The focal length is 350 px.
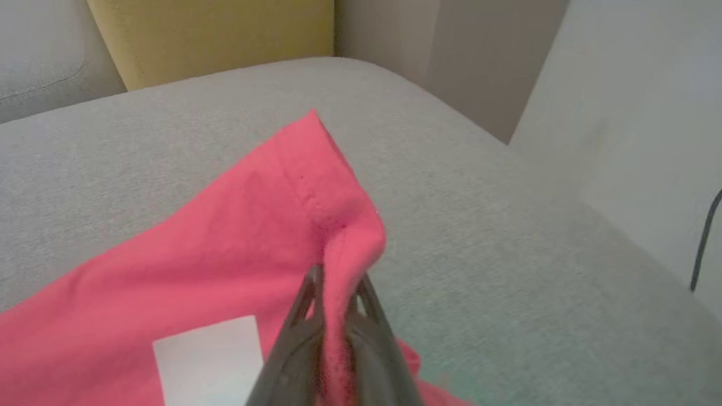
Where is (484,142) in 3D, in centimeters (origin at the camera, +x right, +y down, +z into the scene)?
(9.4, -4.5, 28.3)

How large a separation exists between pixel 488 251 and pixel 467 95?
1.238 feet

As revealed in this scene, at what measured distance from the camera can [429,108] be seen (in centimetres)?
31.5

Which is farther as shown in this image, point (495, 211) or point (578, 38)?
point (578, 38)

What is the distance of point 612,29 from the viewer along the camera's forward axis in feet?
1.653

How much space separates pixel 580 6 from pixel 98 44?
0.701 metres

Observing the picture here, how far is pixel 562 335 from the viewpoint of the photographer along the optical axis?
0.556 feet

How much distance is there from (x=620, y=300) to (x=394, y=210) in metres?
0.130

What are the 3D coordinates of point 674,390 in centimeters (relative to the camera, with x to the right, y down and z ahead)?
(14.6, 8.7, 15.6)

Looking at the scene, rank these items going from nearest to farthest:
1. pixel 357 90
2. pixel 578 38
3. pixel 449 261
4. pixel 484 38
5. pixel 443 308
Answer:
1. pixel 443 308
2. pixel 449 261
3. pixel 357 90
4. pixel 484 38
5. pixel 578 38

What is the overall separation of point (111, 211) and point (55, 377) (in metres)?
0.102

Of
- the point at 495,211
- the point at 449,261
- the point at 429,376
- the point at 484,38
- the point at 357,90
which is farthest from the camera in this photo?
the point at 484,38

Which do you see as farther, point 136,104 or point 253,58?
point 253,58

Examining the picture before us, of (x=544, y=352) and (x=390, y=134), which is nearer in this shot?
(x=544, y=352)

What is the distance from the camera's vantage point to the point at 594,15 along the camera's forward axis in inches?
20.42

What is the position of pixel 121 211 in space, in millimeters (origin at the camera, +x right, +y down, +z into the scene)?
(-142, 4, 194)

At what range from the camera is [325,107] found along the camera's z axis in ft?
0.988

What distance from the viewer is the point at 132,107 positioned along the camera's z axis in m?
0.284

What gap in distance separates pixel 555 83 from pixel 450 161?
433 millimetres

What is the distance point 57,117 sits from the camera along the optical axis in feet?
0.877

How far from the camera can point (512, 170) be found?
26.0 cm

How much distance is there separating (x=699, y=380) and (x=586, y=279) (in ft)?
0.216

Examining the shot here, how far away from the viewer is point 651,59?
0.474m
